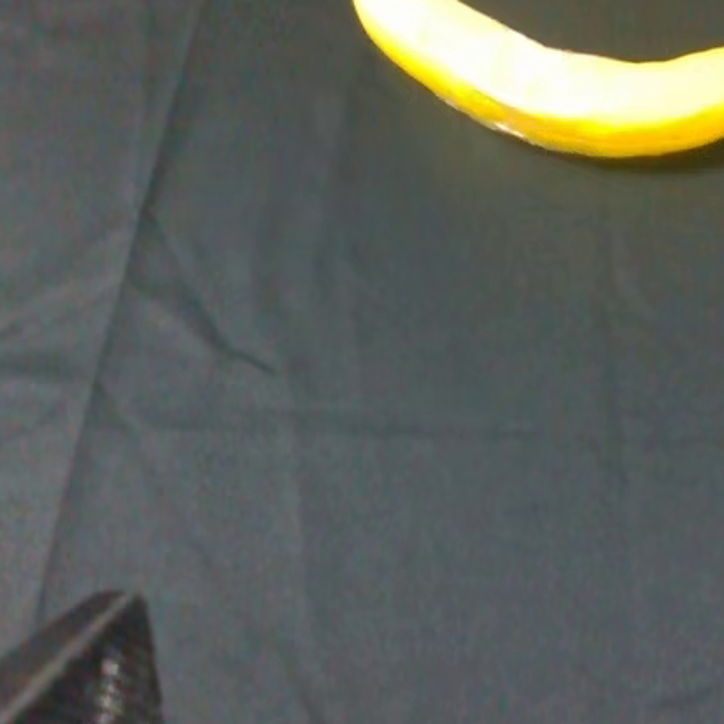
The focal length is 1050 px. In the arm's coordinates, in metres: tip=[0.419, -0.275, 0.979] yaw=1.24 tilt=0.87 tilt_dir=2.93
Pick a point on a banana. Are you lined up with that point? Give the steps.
Banana: pixel (563, 78)
Where the gripper would land if lowered straight down: below the image
Gap right in the image ≈ -0.012 m
Gap up in the image ≈ 0.266 m
Image right, in the arm's axes = (cos(yaw), sin(yaw)) = (cos(1.24), sin(1.24)) = (0.325, 0.946)
Image up, in the arm's axes = (-sin(yaw), cos(yaw)) = (-0.946, 0.325)
Move = gap right × image right + gap up × image up = -0.012 × (0.325, 0.946) + 0.266 × (-0.946, 0.325) = (-0.256, 0.075) m
Target = tip + move = (0.419, -0.275) + (-0.256, 0.075) = (0.163, -0.200) m
Length of the move = √((-0.256)² + 0.075²) = 0.267 m
Lined up (within 0.02 m)? 0.267 ≥ 0.02, so no
